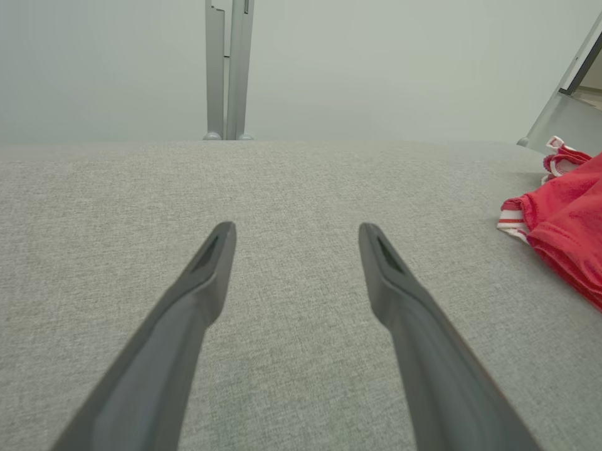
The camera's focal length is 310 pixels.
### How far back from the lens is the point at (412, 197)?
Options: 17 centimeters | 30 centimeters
30 centimeters

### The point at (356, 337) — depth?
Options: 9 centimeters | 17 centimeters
17 centimeters

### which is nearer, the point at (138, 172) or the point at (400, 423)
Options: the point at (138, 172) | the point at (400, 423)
the point at (400, 423)

